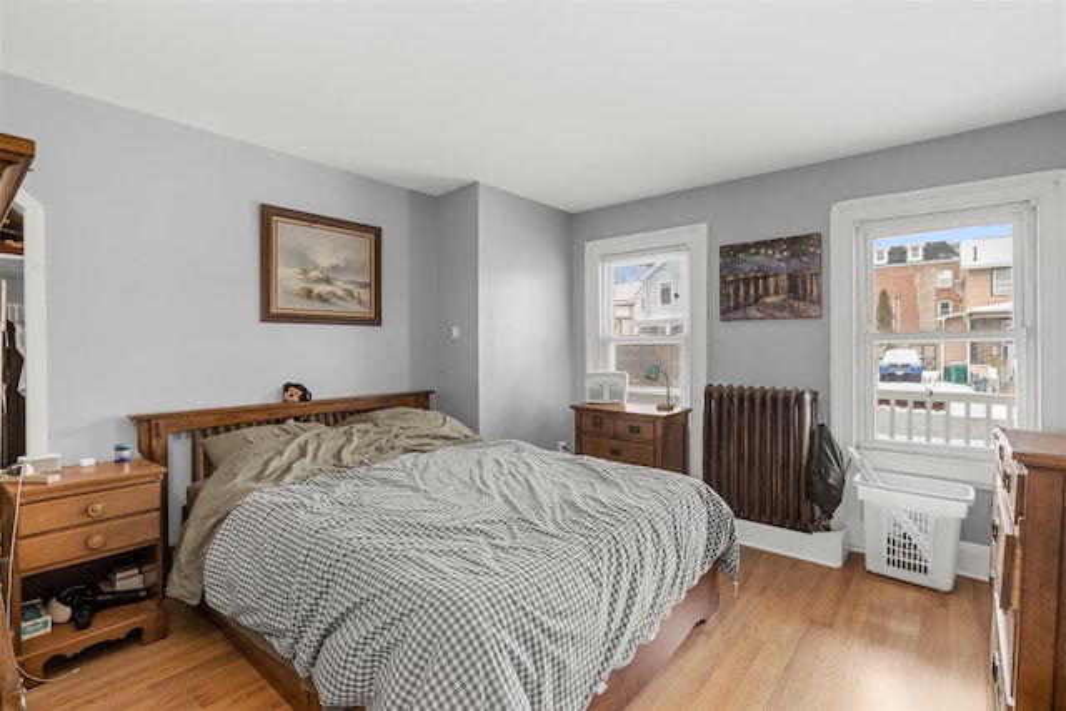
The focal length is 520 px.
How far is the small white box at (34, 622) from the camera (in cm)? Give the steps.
Edges: (35, 599), (35, 638)
Real span ≈ 15.3 cm
Span in the image = 638 − 599 = 39 px
Depth = focal length × real span / span in the image = 520 × 15.3 / 39 = 204.0 cm
